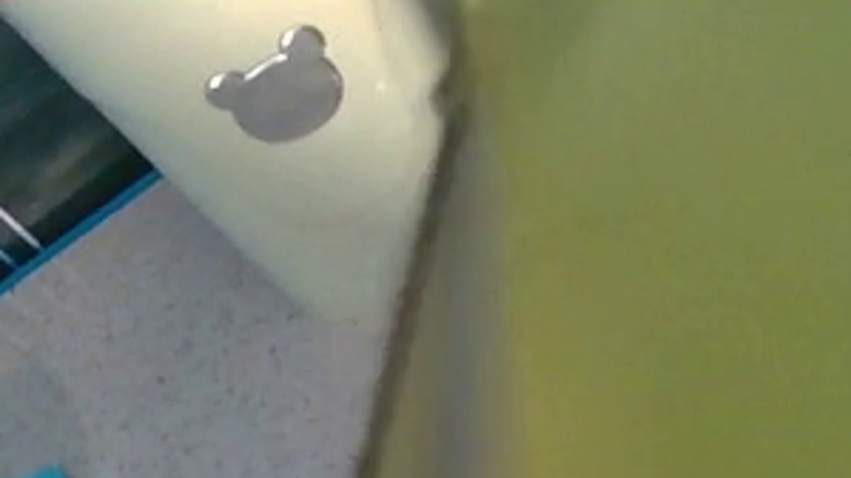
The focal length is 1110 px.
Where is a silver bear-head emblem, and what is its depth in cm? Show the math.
Location: (277, 95)
Opposite edges: (237, 121), (331, 63)
Size in pixels = sqrt((331 - 237)^2 + (121 - 63)^2) = 110 px
True size ≈ 4.0 cm
Distance = focal length * true size / size in pixels = 1110 * 4.0 / 110 = 40.4 cm
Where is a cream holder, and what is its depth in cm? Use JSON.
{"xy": [297, 251], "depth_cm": 45.9}
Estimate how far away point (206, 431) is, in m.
0.49
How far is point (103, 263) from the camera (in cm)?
60.5
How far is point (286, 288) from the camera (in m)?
0.48
